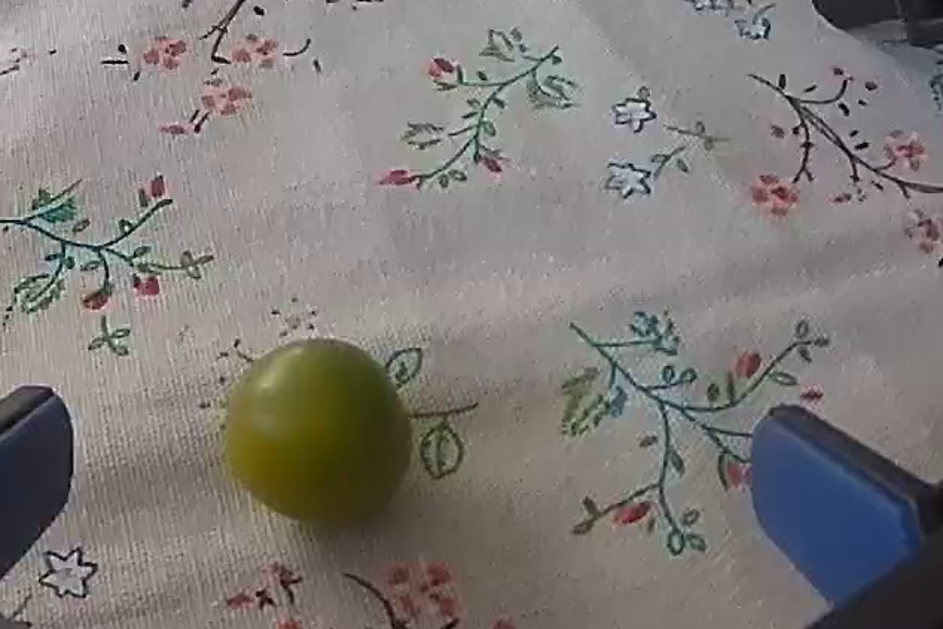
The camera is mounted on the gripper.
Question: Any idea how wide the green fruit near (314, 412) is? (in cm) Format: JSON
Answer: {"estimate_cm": 3}

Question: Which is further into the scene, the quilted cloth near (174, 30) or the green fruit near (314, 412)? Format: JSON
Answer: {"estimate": "quilted cloth"}

